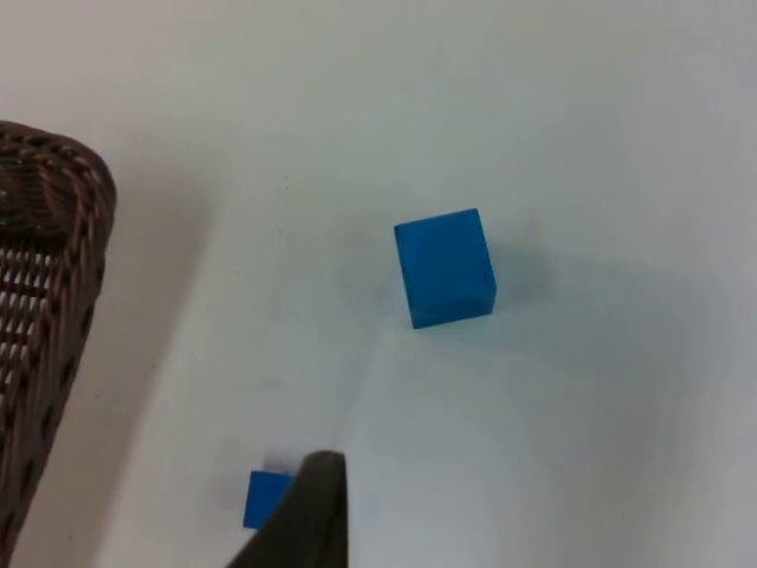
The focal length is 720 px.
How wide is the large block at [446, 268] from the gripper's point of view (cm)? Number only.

5

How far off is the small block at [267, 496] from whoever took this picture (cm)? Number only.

39

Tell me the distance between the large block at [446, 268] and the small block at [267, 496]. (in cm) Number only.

16

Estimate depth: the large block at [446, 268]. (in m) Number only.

0.40

